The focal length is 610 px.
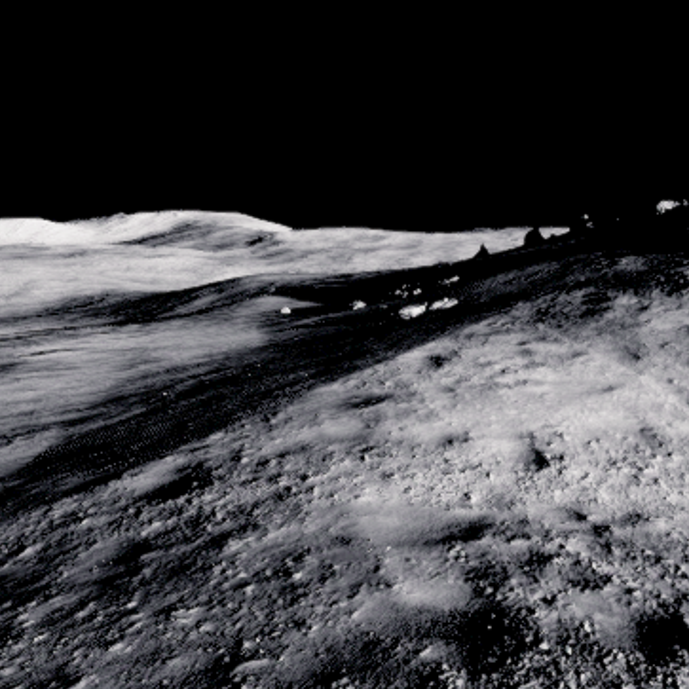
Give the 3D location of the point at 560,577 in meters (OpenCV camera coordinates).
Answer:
(1.61, 1.75, 4.23)

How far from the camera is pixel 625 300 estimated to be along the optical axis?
16.0m

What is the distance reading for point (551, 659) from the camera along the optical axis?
3.14 metres

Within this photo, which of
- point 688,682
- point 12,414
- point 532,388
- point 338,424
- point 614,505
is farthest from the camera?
point 12,414

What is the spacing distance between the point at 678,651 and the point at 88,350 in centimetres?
1935

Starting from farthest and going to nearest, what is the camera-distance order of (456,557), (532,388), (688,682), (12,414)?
1. (12,414)
2. (532,388)
3. (456,557)
4. (688,682)

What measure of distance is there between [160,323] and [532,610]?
2587cm

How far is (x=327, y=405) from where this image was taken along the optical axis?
351 inches

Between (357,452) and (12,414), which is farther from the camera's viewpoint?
(12,414)

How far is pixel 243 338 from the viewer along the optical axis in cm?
2159

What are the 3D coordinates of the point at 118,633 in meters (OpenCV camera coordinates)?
(-1.41, 1.83, 3.84)

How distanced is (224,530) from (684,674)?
3.80m

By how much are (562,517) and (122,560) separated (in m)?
4.00

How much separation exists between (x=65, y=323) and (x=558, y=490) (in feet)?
242

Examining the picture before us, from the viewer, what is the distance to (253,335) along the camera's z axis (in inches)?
889

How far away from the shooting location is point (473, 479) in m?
6.43

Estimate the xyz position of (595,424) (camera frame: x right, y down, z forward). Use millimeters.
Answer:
(3567, 1153, 8215)

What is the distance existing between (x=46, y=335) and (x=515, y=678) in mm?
24452

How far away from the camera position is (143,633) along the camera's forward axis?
380 cm

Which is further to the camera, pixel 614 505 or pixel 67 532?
pixel 614 505

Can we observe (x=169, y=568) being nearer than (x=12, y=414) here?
Yes

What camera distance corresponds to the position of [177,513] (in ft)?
19.4

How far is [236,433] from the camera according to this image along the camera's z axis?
315 inches
